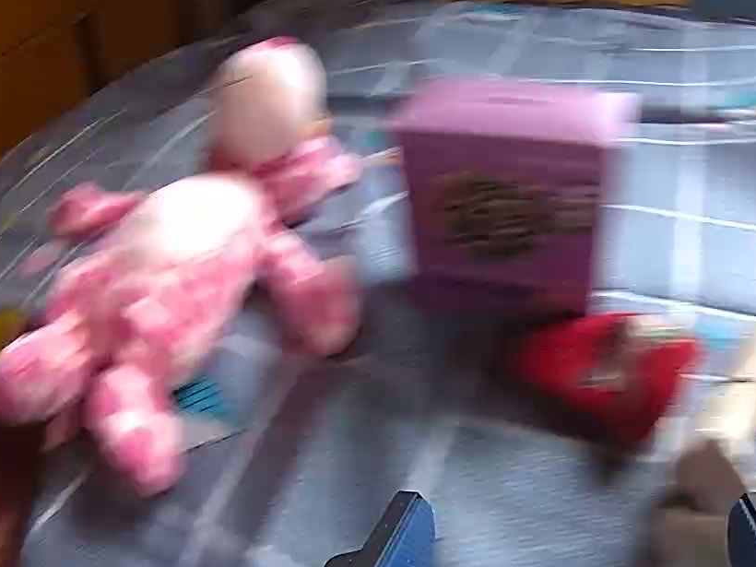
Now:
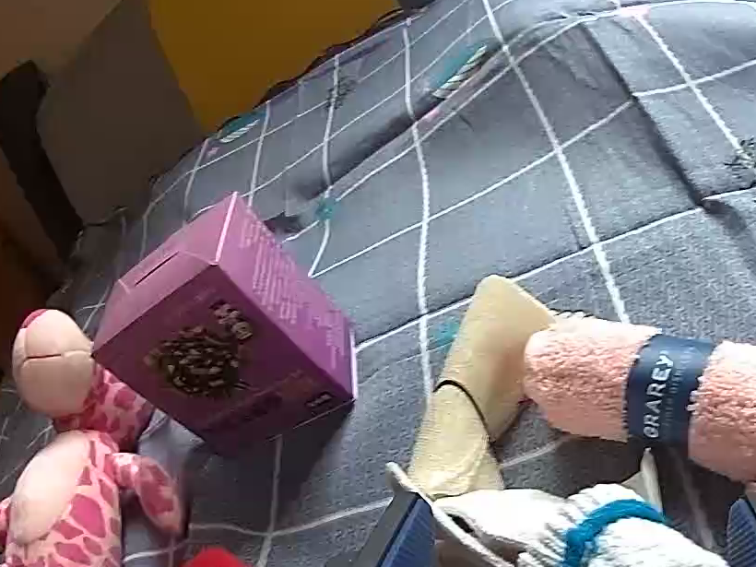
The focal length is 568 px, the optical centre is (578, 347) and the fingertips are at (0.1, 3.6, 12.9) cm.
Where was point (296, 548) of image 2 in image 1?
[486, 443]
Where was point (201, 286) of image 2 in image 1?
[572, 156]
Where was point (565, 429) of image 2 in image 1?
out of view
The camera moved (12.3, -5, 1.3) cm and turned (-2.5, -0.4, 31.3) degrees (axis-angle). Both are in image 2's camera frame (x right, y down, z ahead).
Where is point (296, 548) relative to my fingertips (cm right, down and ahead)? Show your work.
Same point in image 1: (486, 443)
Lens distortion: too large to triangulate
Depth by eye: about 24.4 cm
Right of the camera: about -14.0 cm
Down from the camera: about 9.9 cm
From the fingertips = (right, down, depth) - fingertips = (-14.0, 9.9, 24.4) - (0.1, 3.6, 12.9) = (-14.1, 6.3, 11.5) cm
If I closed now, would that point be between the fingertips? no
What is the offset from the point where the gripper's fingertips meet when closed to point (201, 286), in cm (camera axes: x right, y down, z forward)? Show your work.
Same point in image 1: (572, 156)
Lens distortion: too large to triangulate
Depth by eye: about 20.5 cm
Right of the camera: about -16.3 cm
Down from the camera: about -2.7 cm
From the fingertips = (right, down, depth) - fingertips = (-16.3, -2.7, 20.5) - (0.1, 3.6, 12.9) = (-16.4, -6.3, 7.6) cm
If I closed now, would that point be between the fingertips? no
